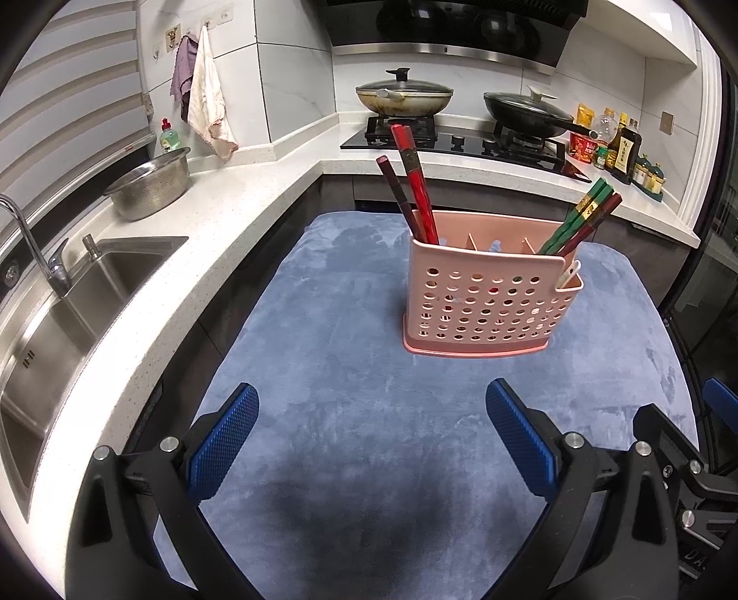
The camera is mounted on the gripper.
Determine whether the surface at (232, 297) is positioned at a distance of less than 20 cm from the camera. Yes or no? no
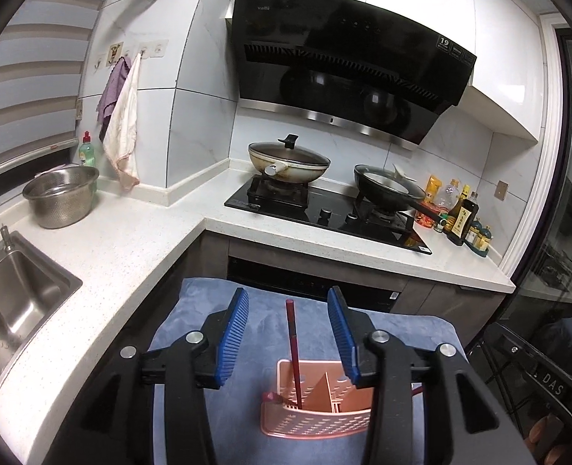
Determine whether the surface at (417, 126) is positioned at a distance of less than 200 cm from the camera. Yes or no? yes
